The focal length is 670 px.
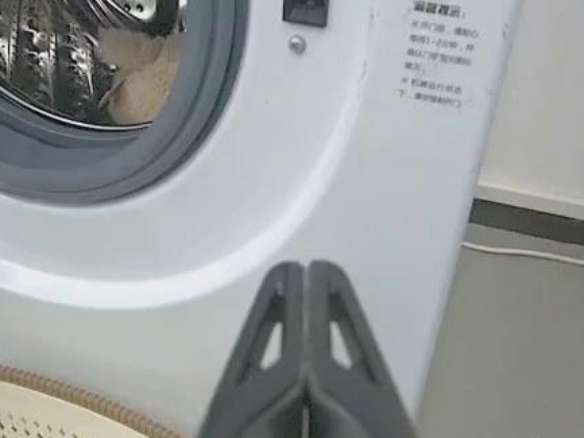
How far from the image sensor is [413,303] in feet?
1.24

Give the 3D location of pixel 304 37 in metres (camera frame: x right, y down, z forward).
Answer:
(0.006, -0.091, 0.332)

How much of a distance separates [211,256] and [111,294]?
0.10m

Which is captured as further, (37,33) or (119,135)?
(37,33)

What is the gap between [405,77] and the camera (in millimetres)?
305

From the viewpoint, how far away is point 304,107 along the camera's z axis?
353 mm

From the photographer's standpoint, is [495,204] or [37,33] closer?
[37,33]

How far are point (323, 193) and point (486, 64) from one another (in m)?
0.11

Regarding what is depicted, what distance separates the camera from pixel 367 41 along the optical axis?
0.30m

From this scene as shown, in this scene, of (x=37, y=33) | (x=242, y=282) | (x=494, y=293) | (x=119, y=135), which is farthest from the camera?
(x=494, y=293)

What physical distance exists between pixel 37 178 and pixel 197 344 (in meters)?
0.16

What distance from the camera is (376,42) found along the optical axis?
300 millimetres

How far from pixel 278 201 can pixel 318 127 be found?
57 mm

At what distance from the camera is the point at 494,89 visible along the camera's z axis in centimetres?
29.6

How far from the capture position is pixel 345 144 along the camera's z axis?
0.34 m

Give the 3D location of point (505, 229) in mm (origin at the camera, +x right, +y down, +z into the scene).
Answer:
(308, 15, 954)

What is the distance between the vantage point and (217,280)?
1.397ft

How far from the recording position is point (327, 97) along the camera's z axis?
34.3 cm

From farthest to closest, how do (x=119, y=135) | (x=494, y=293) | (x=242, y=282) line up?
(x=494, y=293)
(x=119, y=135)
(x=242, y=282)

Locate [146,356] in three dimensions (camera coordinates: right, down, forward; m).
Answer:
(-0.111, 0.104, 0.493)

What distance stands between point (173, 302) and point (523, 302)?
1.806 ft

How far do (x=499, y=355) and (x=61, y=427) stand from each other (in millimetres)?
494
